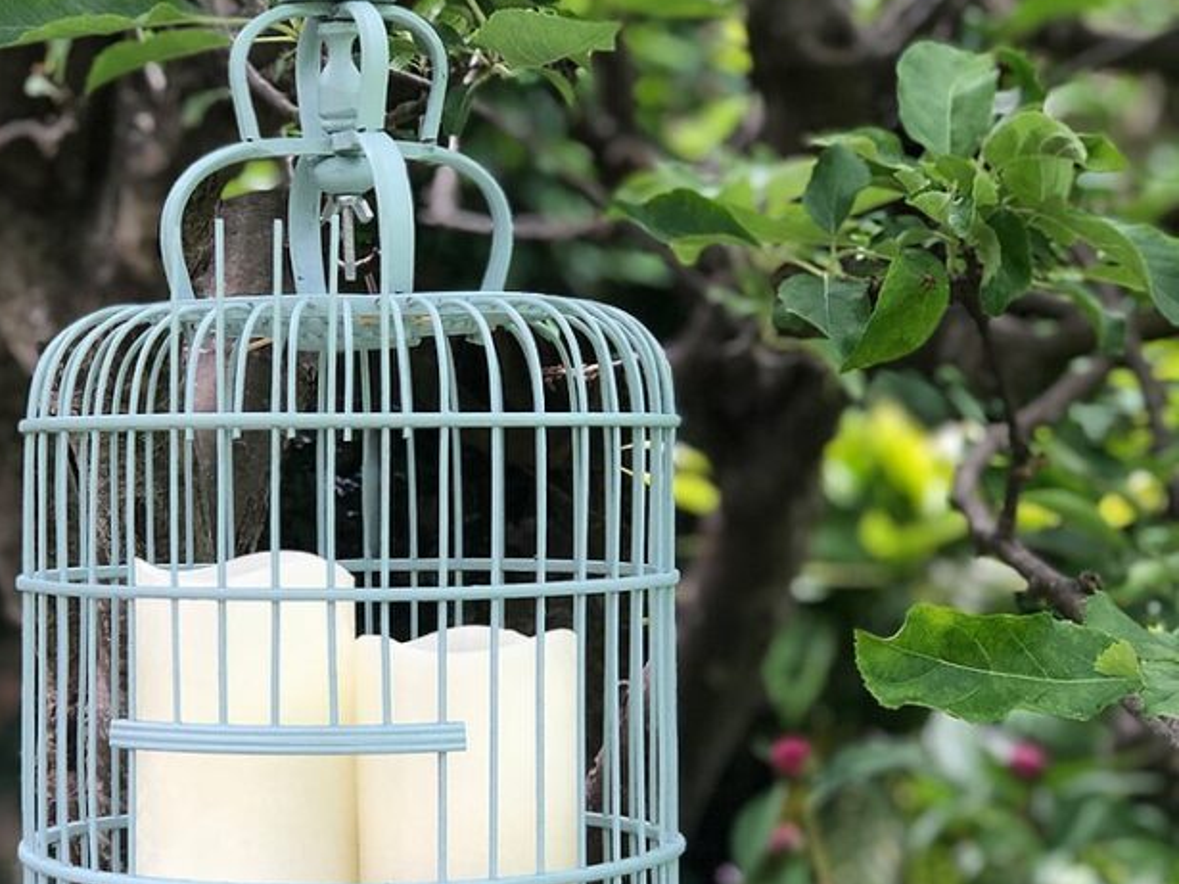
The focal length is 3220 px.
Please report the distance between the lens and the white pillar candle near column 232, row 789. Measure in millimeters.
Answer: 1088 mm.
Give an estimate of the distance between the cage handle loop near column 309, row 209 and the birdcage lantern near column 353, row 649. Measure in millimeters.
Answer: 162 mm.
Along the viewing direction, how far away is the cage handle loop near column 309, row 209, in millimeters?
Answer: 1157 mm.
